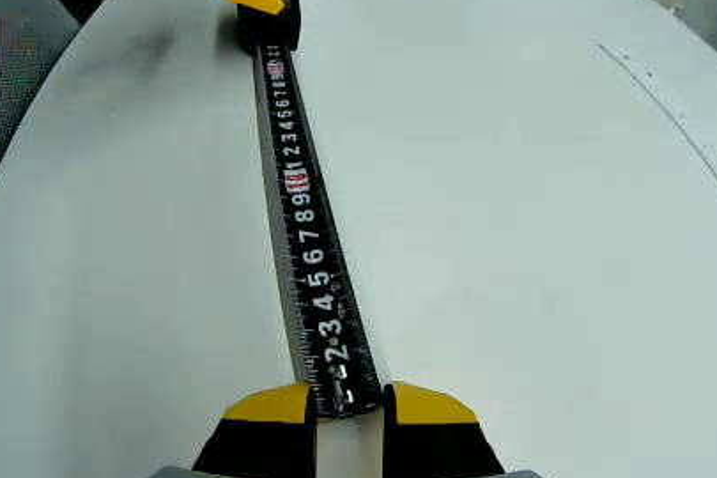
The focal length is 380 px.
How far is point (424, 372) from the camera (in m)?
0.131
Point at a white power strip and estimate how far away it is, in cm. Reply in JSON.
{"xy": [668, 101], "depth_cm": 28.4}
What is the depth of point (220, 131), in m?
0.201
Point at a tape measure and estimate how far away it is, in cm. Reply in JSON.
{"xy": [321, 310], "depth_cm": 12.5}
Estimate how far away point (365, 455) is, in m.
0.110
